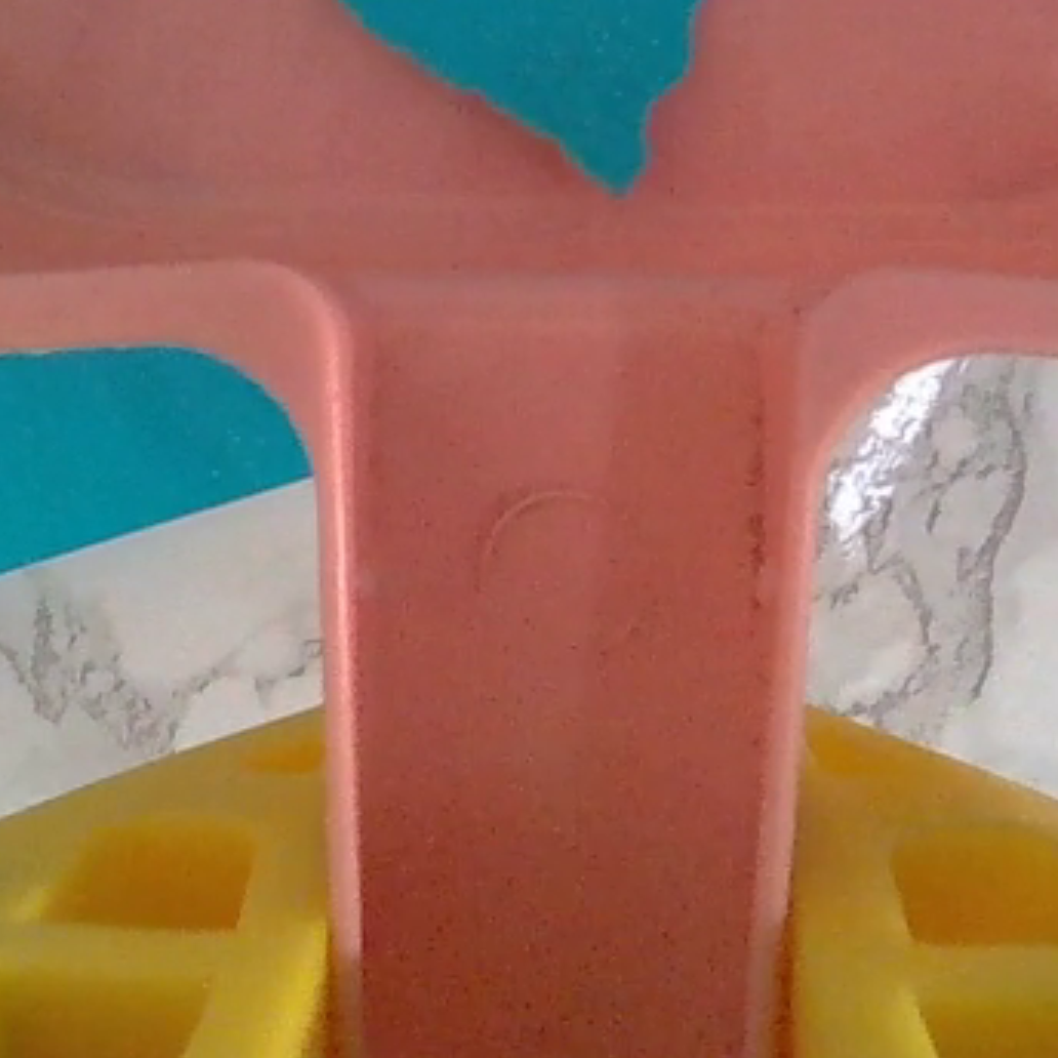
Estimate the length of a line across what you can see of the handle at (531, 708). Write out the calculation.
Physical size ~ 2.4 cm
Edges: (330, 708), (801, 708)
Apparent size = 801 - 330 = 471 px
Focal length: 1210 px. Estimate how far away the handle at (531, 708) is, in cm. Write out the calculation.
Depth = focal length * physical size / apparent size = 1210 * 2.4 / 471 = 6.2 cm
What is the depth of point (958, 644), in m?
0.14
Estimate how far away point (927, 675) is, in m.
0.14
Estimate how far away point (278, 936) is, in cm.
6.1
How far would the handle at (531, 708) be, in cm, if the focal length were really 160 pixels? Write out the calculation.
Depth = focal length * physical size / apparent size = 160 * 2.4 / 471 = 0.8 cm
